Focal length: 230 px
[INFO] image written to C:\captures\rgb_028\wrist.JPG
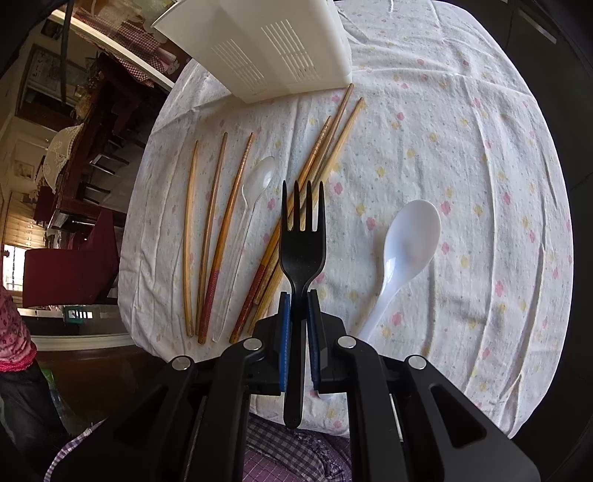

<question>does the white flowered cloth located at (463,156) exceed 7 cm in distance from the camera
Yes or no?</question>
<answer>yes</answer>
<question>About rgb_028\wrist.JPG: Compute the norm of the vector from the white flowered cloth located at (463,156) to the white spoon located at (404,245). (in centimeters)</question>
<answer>9.4 cm</answer>
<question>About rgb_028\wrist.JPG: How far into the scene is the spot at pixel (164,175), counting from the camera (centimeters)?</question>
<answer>28.2 cm</answer>
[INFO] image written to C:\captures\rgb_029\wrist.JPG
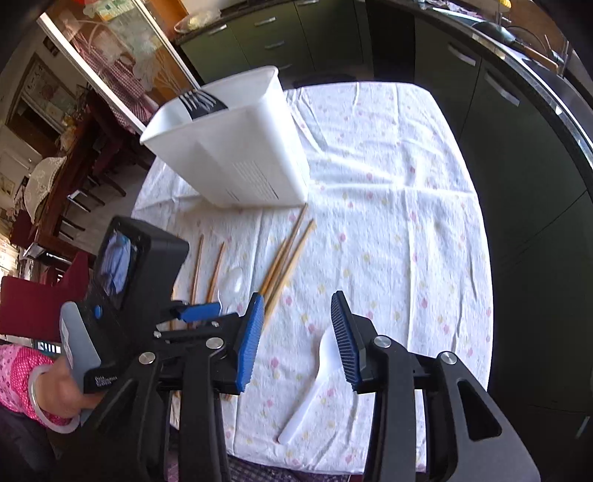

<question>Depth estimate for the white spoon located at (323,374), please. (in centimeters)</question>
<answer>20.6 cm</answer>
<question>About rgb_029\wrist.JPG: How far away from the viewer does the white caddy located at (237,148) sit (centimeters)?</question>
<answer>18.2 cm</answer>
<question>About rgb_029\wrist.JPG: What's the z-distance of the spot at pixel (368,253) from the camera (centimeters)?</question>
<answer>23.9 cm</answer>
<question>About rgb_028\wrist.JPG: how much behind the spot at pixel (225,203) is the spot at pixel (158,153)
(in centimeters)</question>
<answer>8.3 cm</answer>
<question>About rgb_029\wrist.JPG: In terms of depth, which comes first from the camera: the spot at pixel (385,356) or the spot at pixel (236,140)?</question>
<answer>the spot at pixel (385,356)</answer>
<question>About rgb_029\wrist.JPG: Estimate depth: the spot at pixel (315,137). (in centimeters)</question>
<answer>31.7 cm</answer>
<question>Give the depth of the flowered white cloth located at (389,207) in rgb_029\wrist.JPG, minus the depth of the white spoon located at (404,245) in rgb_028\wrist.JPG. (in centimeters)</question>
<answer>9.8 cm</answer>
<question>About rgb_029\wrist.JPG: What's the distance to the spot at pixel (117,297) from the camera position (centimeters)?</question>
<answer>10.5 cm</answer>
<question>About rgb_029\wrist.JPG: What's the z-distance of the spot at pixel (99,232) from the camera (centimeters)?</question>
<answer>170.1 cm</answer>
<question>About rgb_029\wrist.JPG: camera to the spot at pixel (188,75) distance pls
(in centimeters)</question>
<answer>124.6 cm</answer>
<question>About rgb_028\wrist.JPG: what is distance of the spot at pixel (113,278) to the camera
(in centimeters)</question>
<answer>97.9 cm</answer>
